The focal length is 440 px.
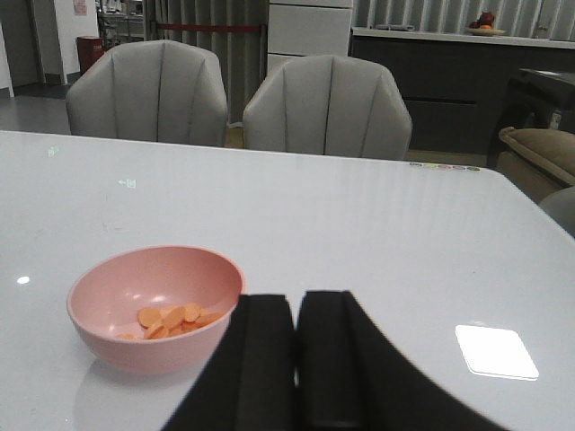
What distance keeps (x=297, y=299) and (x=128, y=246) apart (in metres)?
0.22

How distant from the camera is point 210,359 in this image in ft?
0.29

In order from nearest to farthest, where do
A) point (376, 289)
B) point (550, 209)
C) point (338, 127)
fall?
point (376, 289), point (550, 209), point (338, 127)

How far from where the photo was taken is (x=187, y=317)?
380 millimetres

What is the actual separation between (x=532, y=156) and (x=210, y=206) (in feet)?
3.88

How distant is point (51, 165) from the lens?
30.33 inches

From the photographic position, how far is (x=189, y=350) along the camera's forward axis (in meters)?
0.32

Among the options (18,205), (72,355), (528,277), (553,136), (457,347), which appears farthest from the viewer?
(553,136)

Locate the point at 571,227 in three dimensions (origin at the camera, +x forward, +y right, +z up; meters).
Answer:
(0.662, 0.426, -0.034)

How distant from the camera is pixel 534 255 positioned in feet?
1.86

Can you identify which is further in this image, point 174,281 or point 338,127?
point 338,127

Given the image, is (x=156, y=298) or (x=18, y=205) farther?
(x=18, y=205)

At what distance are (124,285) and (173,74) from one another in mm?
1099

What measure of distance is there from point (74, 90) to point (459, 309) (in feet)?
4.07

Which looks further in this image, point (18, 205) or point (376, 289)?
point (18, 205)

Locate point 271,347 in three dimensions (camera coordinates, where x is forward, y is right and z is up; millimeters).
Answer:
(94, -3, -30)

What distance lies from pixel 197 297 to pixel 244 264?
0.10m

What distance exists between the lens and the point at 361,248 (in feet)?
1.82

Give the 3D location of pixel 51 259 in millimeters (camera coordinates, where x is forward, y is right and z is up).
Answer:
(489, -256, -60)

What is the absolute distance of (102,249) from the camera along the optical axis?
51.9cm

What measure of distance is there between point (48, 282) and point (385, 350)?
1.467 ft

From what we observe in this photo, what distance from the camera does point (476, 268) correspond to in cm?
52.7

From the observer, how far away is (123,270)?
1.311 ft
